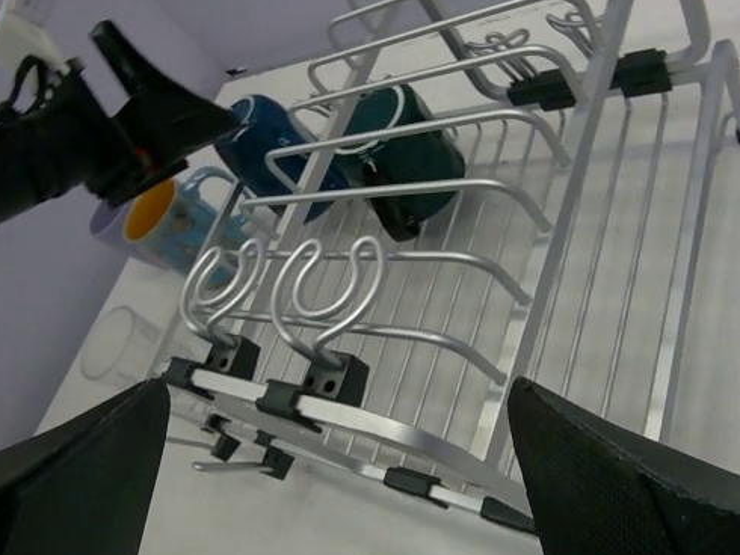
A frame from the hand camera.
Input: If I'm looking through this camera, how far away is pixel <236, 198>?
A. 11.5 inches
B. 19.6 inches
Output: B
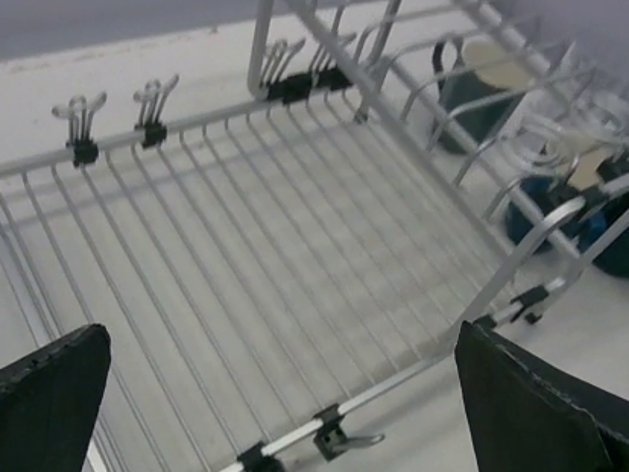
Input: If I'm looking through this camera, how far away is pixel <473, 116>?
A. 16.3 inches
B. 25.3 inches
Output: B
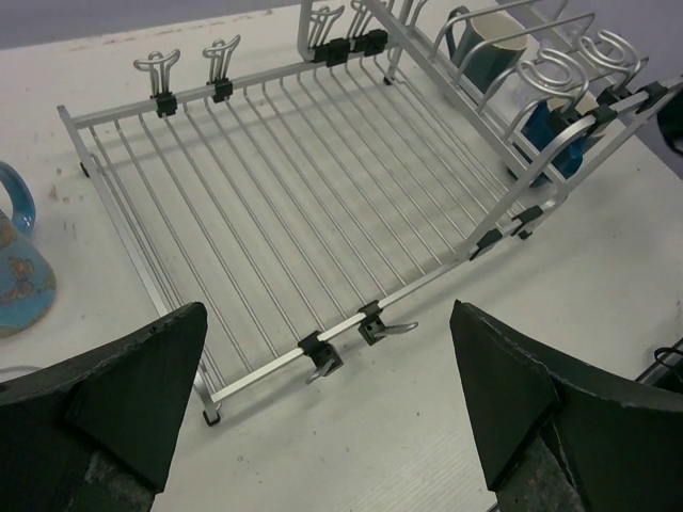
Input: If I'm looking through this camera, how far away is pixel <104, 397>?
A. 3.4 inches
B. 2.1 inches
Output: A
